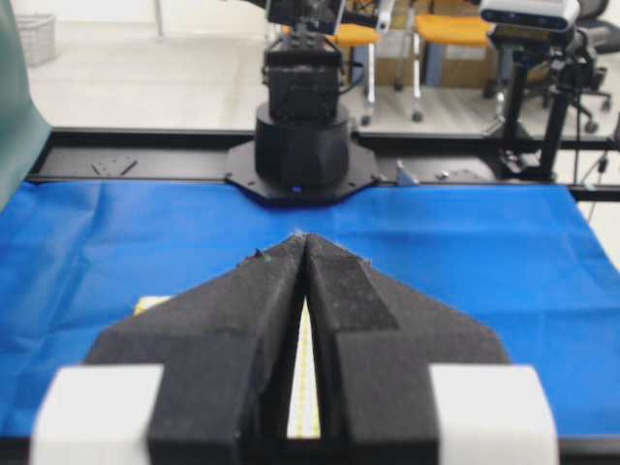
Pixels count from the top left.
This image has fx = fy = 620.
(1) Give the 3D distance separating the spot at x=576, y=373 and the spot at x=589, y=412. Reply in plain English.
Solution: Estimated: 0.6 cm.
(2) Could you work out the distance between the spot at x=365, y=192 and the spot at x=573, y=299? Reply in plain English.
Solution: approx 66.8 cm
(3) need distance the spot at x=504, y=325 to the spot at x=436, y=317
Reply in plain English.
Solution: Close to 4.4 cm.
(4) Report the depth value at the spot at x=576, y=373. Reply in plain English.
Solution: Somewhere near 8.8 cm.
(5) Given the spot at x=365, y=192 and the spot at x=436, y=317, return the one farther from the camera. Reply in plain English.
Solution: The spot at x=365, y=192 is further away.
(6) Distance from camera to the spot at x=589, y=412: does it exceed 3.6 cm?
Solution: yep
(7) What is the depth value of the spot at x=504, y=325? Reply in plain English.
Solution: About 11.3 cm from the camera.
